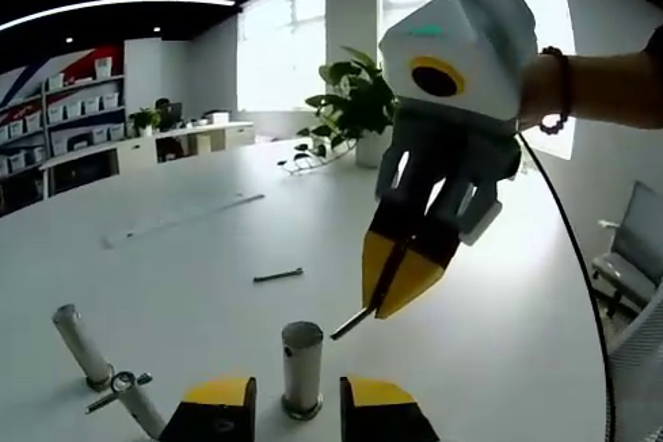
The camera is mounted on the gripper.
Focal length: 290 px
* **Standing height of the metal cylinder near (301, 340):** 0.065 m
